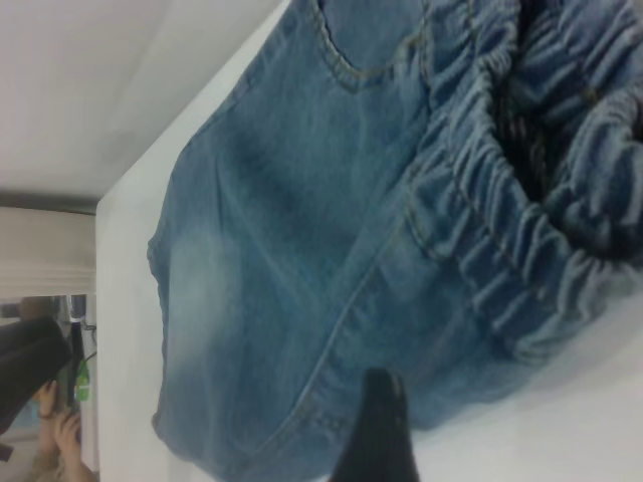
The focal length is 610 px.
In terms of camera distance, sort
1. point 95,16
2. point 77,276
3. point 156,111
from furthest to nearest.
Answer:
1. point 77,276
2. point 156,111
3. point 95,16

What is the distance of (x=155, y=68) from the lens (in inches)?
23.13

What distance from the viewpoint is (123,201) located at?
2.650 feet

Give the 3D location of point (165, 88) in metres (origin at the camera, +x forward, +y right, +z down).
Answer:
(0.629, -0.154, -0.163)

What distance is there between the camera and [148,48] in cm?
55.0

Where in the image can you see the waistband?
(522, 221)

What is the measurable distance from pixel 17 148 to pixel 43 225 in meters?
0.268

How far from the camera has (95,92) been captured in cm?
63.2

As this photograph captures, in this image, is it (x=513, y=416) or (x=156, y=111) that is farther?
(x=156, y=111)

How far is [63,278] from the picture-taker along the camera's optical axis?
1.006 metres

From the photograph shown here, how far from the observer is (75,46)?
1.774 feet

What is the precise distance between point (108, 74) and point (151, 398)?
1.092 feet

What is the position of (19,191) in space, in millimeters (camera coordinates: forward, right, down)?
(946, -454, -86)

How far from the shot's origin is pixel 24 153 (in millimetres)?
790

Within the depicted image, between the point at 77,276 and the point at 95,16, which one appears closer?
the point at 95,16

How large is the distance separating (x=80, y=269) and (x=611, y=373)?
37.34 inches

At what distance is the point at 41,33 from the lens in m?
0.517

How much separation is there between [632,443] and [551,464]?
35mm
